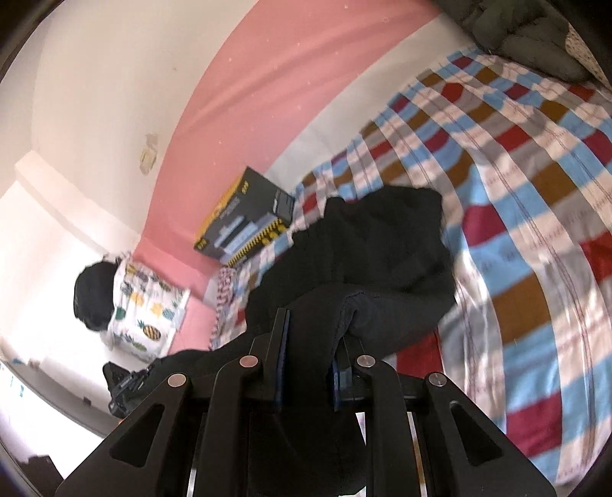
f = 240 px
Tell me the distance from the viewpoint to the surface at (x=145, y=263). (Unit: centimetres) about 129.5 centimetres
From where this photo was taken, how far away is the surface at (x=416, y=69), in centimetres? about 54.6 centimetres
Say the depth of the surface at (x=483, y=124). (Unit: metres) about 0.348 metres
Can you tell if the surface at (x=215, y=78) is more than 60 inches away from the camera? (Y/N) N
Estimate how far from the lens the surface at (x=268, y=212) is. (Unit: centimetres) about 83.0 centimetres
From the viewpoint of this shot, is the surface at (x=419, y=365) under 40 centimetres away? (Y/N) Y
